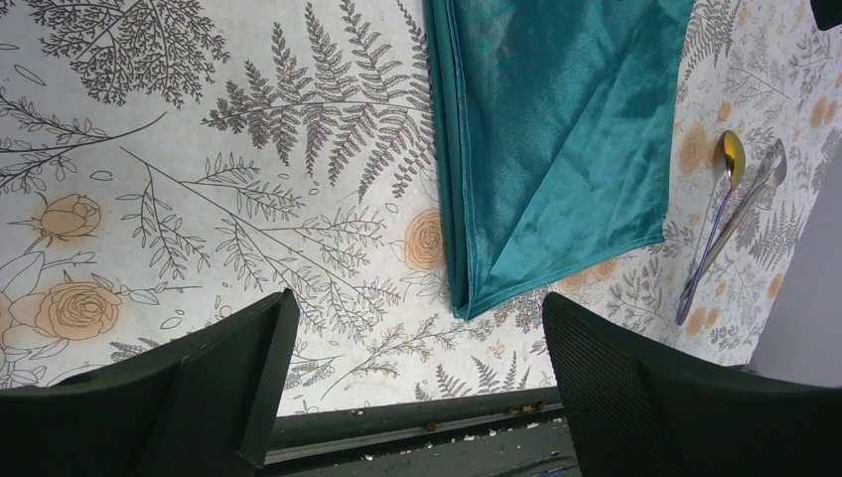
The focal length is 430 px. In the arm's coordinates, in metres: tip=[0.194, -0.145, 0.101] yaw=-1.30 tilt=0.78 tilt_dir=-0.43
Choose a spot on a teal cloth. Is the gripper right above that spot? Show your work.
Teal cloth: pixel (553, 70)
Spot straight below the gripper: (323, 233)
Error right in the picture: about 0.153 m
Error up in the picture: about 0.086 m
Picture right, in the arm's axes = (cos(yaw), sin(yaw)) = (cos(-1.30), sin(-1.30)) = (0.267, -0.964)
Picture up, in the arm's axes = (-sin(yaw), cos(yaw)) = (0.964, 0.267)
Move = error right * picture right + error up * picture up = 0.153 * (0.267, -0.964) + 0.086 * (0.964, 0.267) = (0.124, -0.125) m
Target = tip + move = (0.194, -0.145) + (0.124, -0.125) = (0.318, -0.270) m
Length of the move = sqrt(0.124^2 + (-0.125)^2) = 0.176 m
Lined up (within 0.02 m)? 0.176 >= 0.02, so no
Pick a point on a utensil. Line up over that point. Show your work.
Utensil: pixel (729, 146)
Spot straight below the gripper: (323, 233)
Error right in the picture: about 0.407 m
Error up in the picture: about 0.029 m
Picture right, in the arm's axes = (cos(yaw), sin(yaw)) = (cos(-1.30), sin(-1.30)) = (0.267, -0.964)
Picture up, in the arm's axes = (-sin(yaw), cos(yaw)) = (0.964, 0.267)
Move = error right * picture right + error up * picture up = 0.407 * (0.267, -0.964) + 0.029 * (0.964, 0.267) = (0.137, -0.385) m
Target = tip + move = (0.194, -0.145) + (0.137, -0.385) = (0.331, -0.530) m
Length of the move = sqrt(0.137^2 + (-0.385)^2) = 0.409 m
Already lined up (within 0.02 m)? 0.409 >= 0.02, so no
